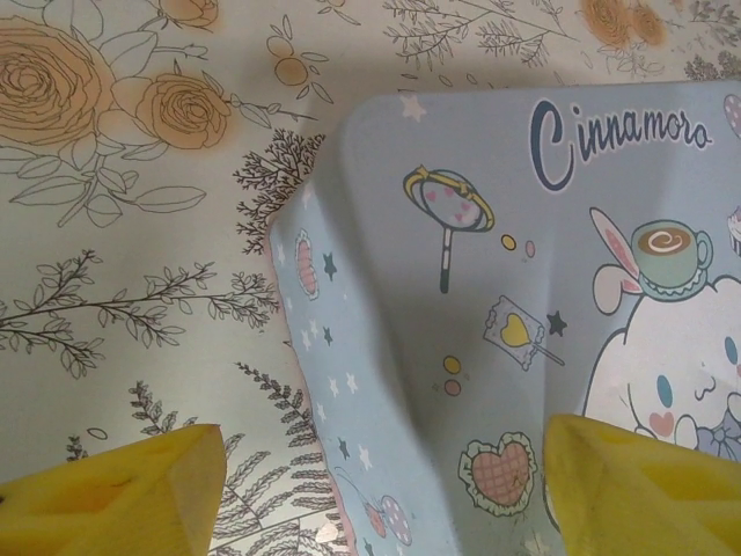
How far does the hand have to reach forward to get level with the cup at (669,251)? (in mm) 45 mm
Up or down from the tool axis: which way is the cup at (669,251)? Up
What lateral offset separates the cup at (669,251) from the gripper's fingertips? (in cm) Right 8.0 cm
